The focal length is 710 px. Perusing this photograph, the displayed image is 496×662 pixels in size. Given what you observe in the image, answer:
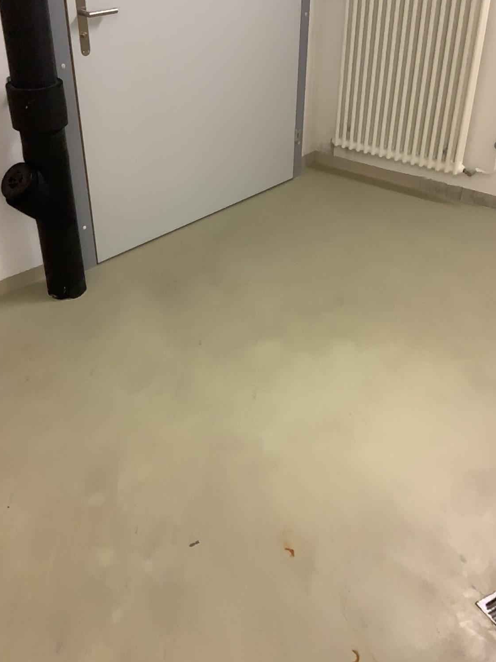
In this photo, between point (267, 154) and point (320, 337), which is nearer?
point (320, 337)

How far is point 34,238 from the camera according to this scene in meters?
2.77

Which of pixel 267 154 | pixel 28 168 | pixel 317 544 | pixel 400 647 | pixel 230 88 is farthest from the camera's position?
pixel 267 154

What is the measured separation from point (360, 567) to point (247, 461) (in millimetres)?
455

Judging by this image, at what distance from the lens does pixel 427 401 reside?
232 centimetres

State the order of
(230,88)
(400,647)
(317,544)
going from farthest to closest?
(230,88) > (317,544) > (400,647)

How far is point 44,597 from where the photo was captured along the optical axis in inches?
67.1

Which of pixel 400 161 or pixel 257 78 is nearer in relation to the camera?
pixel 257 78

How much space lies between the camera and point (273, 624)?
166 centimetres

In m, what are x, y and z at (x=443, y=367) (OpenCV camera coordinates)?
(0.67, 0.13, 2.46)

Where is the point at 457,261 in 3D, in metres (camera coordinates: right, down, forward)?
(0.91, -0.30, 3.09)

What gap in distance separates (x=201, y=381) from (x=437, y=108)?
1.93 metres

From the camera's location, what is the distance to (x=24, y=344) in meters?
2.55

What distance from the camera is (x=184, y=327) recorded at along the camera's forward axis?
2648mm

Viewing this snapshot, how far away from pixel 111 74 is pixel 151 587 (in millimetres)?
1895

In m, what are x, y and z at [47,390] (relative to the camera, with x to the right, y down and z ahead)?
(-0.66, 0.20, 2.33)

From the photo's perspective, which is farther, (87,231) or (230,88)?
(230,88)

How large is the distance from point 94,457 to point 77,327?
0.70 m

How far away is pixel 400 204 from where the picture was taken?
11.8ft

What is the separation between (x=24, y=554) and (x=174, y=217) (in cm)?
186

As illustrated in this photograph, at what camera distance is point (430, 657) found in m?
1.60

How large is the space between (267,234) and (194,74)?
79 centimetres

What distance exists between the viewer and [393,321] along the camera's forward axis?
106 inches
